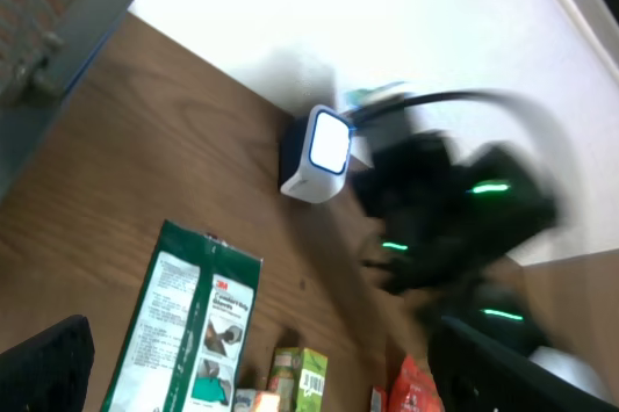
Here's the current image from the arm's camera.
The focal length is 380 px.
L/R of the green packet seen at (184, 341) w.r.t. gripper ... Left.
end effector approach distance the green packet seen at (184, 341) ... 220 mm.
